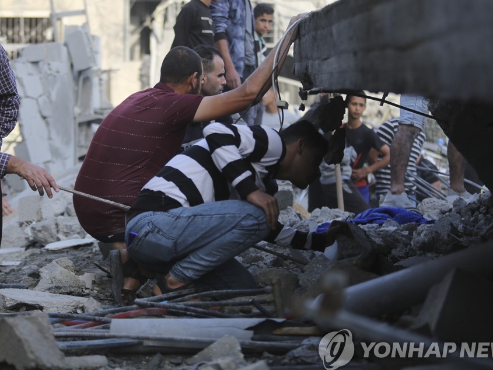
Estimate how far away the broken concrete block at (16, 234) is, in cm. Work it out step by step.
Opposite edges: (1, 239), (28, 239)
True size ≈ 24.6 cm
Size in pixels = 28 - 1 = 27 px
Focal length ≈ 710 px
Distance from the camera = focal length × true size / size in pixels = 710 × 24.6 / 27 = 646.9 cm
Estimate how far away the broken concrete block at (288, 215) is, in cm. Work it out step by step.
Opposite edges: (278, 218), (301, 218)
True size ≈ 18.4 cm
Size in pixels = 301 - 278 = 23 px
Distance from the camera = focal length × true size / size in pixels = 710 × 18.4 / 23 = 568.0 cm
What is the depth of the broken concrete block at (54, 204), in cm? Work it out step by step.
Opposite edges: (41, 209), (71, 200)
True size ≈ 32.3 cm
Size in pixels = √((71 - 41)² + (209 - 200)²) = 31 px
Distance from the camera = focal length × true size / size in pixels = 710 × 32.3 / 31 = 739.8 cm
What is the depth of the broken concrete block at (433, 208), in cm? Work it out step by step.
Opposite edges: (418, 203), (450, 211)
True size ≈ 26.2 cm
Size in pixels = √((450 - 418)² + (211 - 203)²) = 33 px
Distance from the camera = focal length × true size / size in pixels = 710 × 26.2 / 33 = 563.7 cm
